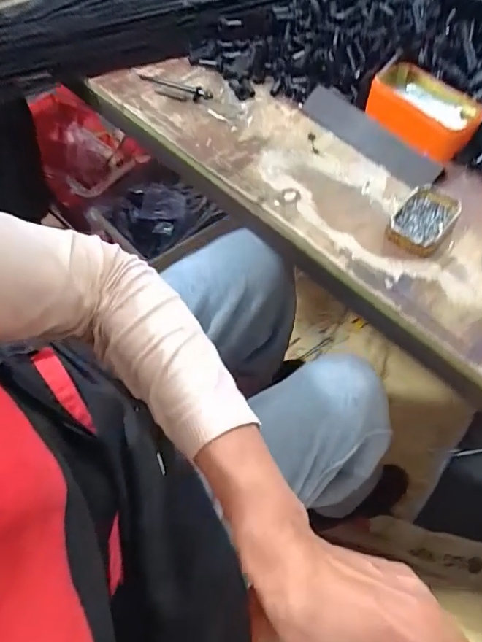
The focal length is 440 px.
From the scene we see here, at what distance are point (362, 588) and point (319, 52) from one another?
64.0 centimetres

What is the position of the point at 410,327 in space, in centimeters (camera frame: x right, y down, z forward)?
(17.8, 0.8, 45.0)

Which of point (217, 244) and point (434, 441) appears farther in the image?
point (434, 441)

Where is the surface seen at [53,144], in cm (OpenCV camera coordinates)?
(-57.6, -54.7, 147.0)

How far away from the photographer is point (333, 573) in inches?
9.14

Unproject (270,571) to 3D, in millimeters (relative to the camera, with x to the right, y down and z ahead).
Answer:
(17, 138, 236)

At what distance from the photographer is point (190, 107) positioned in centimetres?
63.9

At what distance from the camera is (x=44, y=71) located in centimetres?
65.0

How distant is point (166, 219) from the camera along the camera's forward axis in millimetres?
1261

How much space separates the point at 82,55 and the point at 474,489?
46.65 inches

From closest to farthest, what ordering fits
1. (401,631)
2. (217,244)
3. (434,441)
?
(401,631) < (217,244) < (434,441)

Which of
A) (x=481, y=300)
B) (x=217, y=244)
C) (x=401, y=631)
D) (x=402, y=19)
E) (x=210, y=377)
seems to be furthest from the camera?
(x=402, y=19)

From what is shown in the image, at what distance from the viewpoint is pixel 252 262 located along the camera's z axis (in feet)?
1.75

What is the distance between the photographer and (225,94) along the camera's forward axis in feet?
2.12

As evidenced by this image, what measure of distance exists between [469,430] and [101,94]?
1.08 m

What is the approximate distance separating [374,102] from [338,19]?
16.7cm

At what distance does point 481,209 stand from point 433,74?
0.22 meters

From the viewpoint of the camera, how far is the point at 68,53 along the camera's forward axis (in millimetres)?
651

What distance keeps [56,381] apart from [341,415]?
29.3 centimetres

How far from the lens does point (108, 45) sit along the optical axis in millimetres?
652

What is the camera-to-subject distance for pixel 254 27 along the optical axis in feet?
2.31

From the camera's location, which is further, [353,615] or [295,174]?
[295,174]

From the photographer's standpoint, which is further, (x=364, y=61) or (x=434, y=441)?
(x=434, y=441)
